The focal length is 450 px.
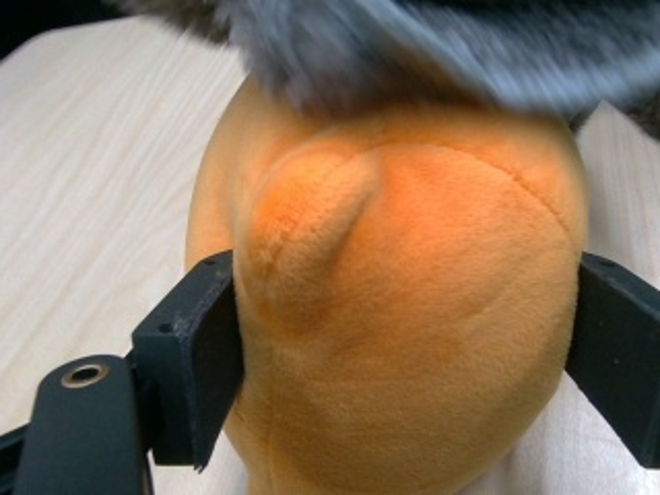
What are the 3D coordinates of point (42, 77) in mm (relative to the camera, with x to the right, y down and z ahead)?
(-277, -165, 453)

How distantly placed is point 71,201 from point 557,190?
304 mm

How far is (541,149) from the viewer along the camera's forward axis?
0.231ft

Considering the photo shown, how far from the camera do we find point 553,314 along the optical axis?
7.6 cm

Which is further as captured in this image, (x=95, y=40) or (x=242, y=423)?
(x=95, y=40)

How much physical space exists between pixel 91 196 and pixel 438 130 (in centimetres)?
27.9

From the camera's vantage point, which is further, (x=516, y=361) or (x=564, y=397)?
(x=564, y=397)

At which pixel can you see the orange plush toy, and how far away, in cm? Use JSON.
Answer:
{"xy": [411, 341], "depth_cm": 6.9}

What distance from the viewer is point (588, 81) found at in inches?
3.53

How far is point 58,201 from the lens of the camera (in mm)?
301

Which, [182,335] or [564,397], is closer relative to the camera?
[182,335]

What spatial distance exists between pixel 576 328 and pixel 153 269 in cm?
20.3

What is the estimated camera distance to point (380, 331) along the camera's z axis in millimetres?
69

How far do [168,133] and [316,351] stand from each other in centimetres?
28.5

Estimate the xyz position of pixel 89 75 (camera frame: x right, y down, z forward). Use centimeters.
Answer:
(-21.9, -15.8, 42.5)

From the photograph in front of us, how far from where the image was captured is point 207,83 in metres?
0.350

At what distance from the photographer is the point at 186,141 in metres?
0.304

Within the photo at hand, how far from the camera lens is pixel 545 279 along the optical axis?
0.073 metres
